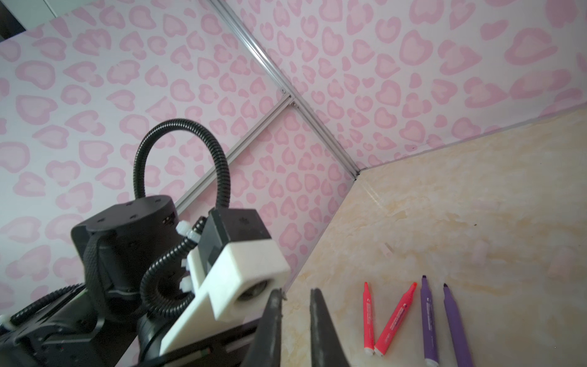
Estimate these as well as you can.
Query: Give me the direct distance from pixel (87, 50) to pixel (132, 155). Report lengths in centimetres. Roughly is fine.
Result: 29cm
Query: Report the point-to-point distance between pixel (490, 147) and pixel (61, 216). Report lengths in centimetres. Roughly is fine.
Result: 100cm
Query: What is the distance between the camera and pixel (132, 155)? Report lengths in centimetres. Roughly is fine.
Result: 58cm
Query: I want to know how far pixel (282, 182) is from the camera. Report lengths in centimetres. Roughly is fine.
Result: 77cm
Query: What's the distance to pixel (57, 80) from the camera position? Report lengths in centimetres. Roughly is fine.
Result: 53cm
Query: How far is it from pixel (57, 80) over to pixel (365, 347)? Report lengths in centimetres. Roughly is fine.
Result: 90cm
